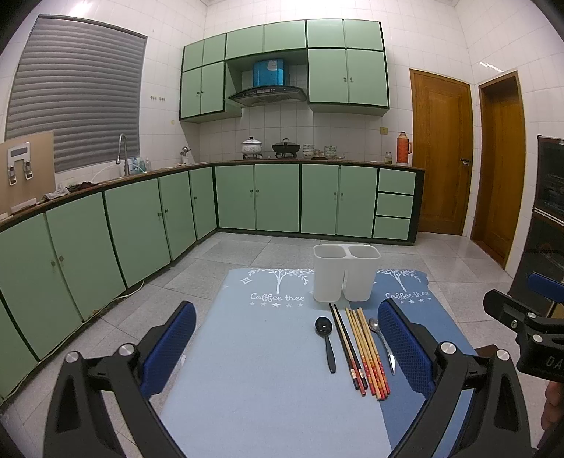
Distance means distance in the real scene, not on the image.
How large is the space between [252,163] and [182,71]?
1612 mm

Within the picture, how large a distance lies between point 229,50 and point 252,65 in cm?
35.1

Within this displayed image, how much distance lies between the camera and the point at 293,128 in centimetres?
246.2

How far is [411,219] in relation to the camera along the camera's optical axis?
76.18 inches

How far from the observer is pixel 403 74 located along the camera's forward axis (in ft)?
6.218

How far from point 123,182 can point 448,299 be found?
229.4 cm

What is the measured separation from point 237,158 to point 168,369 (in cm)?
288.4

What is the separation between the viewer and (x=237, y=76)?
7.428ft

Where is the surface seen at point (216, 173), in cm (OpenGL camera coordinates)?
(-70.0, 59.3, -230.4)

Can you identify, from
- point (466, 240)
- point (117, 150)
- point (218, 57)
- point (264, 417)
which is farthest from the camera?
point (466, 240)

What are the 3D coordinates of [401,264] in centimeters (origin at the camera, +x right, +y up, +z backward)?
(100.0, -29.0, -168.3)

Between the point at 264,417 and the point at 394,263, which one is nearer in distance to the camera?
the point at 264,417

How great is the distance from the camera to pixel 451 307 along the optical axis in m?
1.089

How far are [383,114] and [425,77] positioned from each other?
0.868 meters

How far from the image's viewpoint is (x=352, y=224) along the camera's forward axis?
2.115 m

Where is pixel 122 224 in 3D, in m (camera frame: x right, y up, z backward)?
(-1.050, 0.036, -1.213)

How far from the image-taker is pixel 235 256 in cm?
191.3

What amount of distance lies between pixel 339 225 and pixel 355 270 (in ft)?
5.677

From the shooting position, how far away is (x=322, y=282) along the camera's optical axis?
0.493m

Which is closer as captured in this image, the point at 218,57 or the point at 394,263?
the point at 394,263

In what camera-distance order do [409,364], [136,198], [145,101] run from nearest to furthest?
[409,364], [136,198], [145,101]

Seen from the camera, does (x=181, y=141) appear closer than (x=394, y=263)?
No

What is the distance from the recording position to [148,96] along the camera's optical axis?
1.750m
